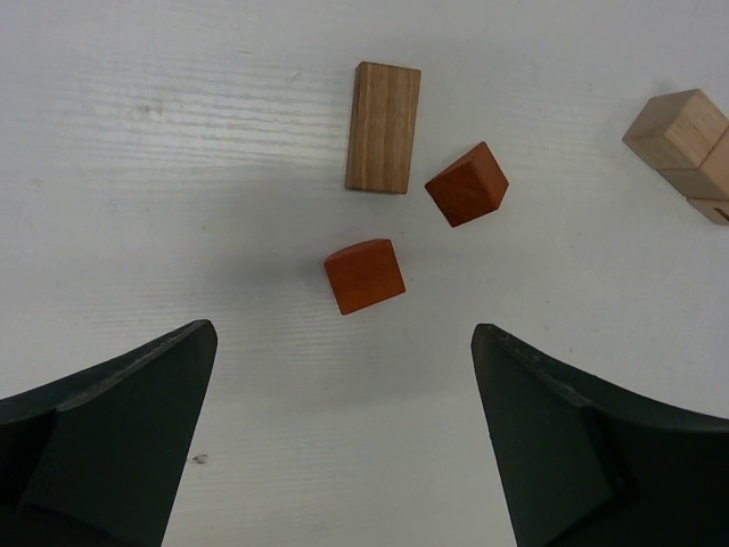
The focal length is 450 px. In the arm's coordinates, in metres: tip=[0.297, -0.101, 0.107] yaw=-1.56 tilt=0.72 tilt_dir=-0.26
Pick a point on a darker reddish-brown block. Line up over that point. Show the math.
Darker reddish-brown block: pixel (362, 272)
Spot straight below the gripper: (310, 279)
Gap right in the image ≈ 0.024 m
Gap up in the image ≈ 0.006 m
Image right, in the arm's axes = (cos(yaw), sin(yaw)) = (cos(-1.56), sin(-1.56)) = (0.011, -1.000)
Image up, in the arm's axes = (-sin(yaw), cos(yaw)) = (1.000, 0.011)
Move = gap right * image right + gap up * image up = 0.024 * (0.011, -1.000) + 0.006 * (1.000, 0.011) = (0.006, -0.024) m
New position = tip + move = (0.297, -0.101) + (0.006, -0.024) = (0.303, -0.125) m
Length of the move = sqrt(0.006^2 + (-0.024)^2) = 0.025 m
Already lined up (within 0.02 m)? 0.025 >= 0.02, so no
